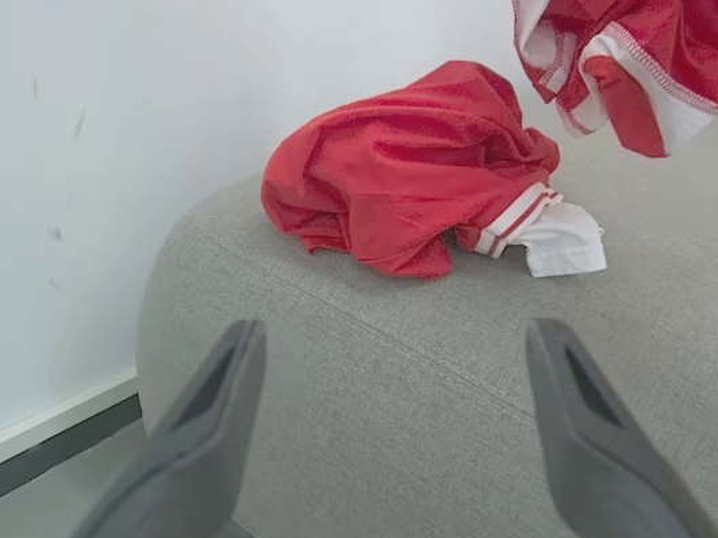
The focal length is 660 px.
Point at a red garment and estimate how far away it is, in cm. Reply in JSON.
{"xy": [418, 164], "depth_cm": 41.1}
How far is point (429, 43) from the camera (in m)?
0.912
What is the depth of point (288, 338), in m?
0.442
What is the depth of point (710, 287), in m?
0.471
